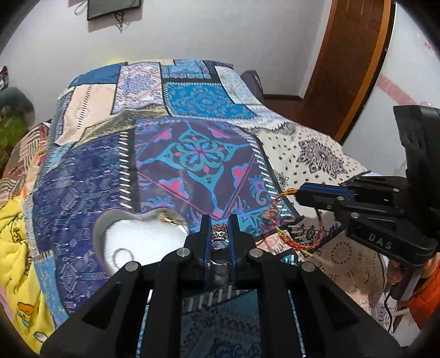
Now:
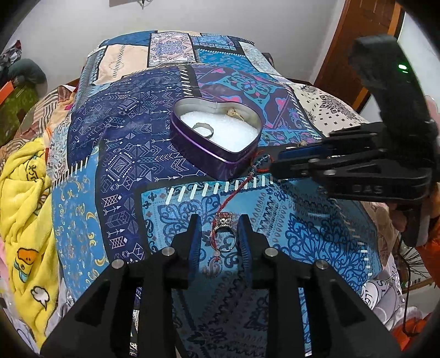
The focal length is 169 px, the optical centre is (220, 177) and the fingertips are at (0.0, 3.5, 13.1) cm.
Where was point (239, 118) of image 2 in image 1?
[170, 221]
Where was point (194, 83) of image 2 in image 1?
[132, 161]
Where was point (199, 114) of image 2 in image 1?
[126, 225]
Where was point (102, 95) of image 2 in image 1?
[52, 180]
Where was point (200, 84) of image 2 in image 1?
[138, 163]
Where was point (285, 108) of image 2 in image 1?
[245, 180]
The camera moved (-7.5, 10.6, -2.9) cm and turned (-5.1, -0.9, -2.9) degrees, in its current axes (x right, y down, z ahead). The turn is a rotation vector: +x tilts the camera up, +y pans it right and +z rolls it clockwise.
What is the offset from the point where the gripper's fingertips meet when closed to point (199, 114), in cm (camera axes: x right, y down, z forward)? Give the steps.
Same point in image 1: (126, 225)
Lens distortion: too large to triangulate
Depth by eye ≈ 18.5 cm
Right of the camera ≈ -2.5 cm
Down from the camera ≈ -7.3 cm
From the fingertips = (right, down, depth) - fingertips = (-2.5, -7.3, 18.5) - (0.0, 3.5, 13.1) = (-2.5, -10.8, 5.4) cm
Is that point where the fingertips would close? no
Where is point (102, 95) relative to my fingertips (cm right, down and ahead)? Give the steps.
Same point in image 1: (52, 180)
Lens distortion: too large to triangulate
Depth by eye ≈ 19.5 cm
Right of the camera ≈ -18.6 cm
Down from the camera ≈ -12.9 cm
From the fingertips = (right, down, depth) - fingertips = (-18.6, -12.9, 19.5) - (0.0, 3.5, 13.1) = (-18.6, -16.4, 6.4) cm
Is that point where the fingertips would close? no
